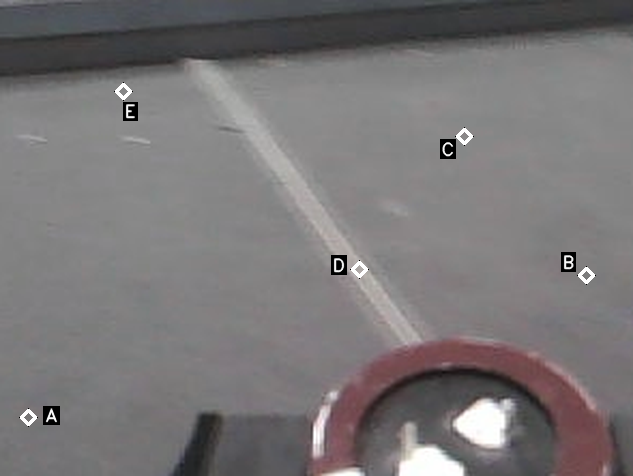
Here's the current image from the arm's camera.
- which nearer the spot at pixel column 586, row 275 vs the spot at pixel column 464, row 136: spot at pixel column 586, row 275
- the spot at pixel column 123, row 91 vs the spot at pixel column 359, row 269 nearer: spot at pixel column 359, row 269
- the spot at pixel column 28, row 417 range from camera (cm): 68.9
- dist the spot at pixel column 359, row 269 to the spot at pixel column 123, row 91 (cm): 45.2
